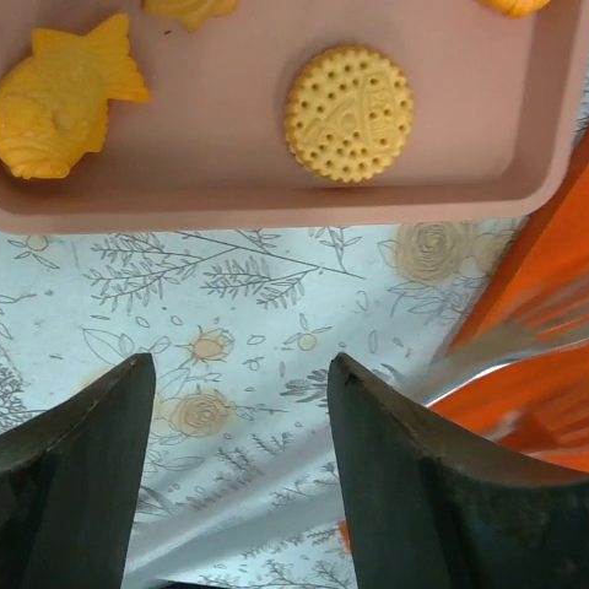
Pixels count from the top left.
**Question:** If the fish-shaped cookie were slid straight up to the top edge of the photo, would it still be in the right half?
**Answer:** No.

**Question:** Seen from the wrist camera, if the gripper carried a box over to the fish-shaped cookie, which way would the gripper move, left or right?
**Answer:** Left.

